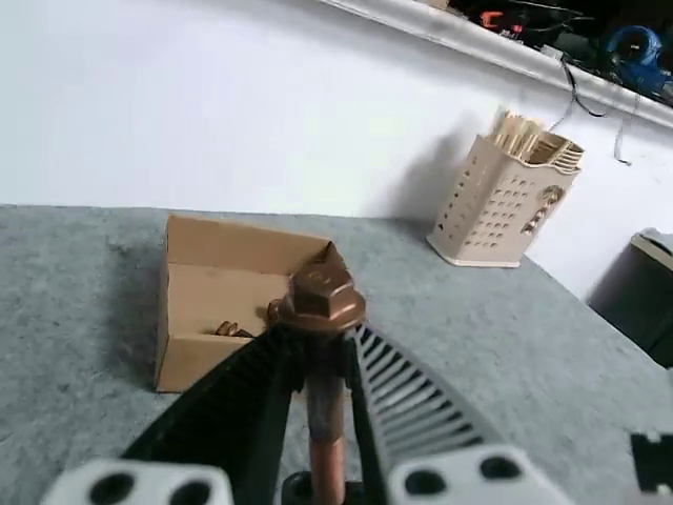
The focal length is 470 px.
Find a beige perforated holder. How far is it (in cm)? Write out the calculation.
Pixel: (503, 197)
Opposite edges: (468, 265), (539, 133)
Size in the image = sqrt((539 - 468)^2 + (265 - 133)^2) = 150 px
Real size ≈ 18.9 cm
Depth = focal length * real size / size in the image = 470 * 18.9 / 150 = 59.2 cm
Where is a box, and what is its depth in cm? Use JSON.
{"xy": [225, 268], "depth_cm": 44.9}
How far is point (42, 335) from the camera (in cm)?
32.2
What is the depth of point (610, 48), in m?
0.75
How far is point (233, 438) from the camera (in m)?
0.09
